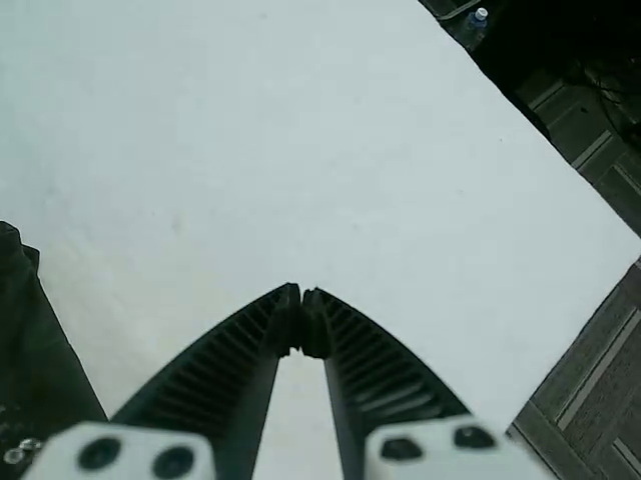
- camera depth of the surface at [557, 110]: 1680 mm
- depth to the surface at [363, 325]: 116 mm
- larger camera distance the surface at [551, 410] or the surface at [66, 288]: the surface at [551, 410]
